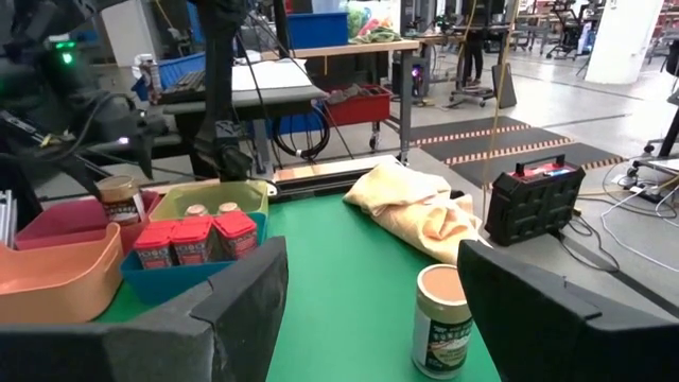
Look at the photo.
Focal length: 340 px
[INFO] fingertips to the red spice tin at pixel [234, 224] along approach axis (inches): 14
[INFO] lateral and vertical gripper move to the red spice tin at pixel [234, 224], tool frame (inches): 7 left, 6 down
